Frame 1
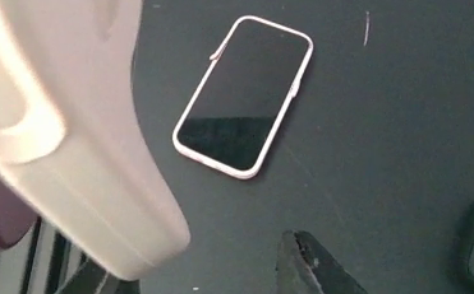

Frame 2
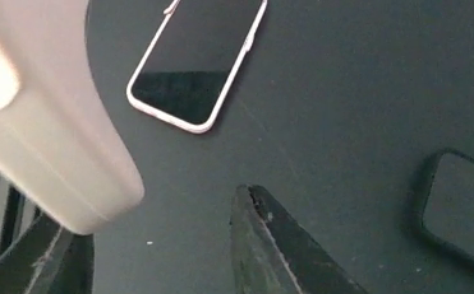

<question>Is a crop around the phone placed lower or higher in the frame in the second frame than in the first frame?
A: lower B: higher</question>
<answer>B</answer>
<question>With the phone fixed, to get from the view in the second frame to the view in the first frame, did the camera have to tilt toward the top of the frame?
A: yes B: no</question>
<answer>A</answer>
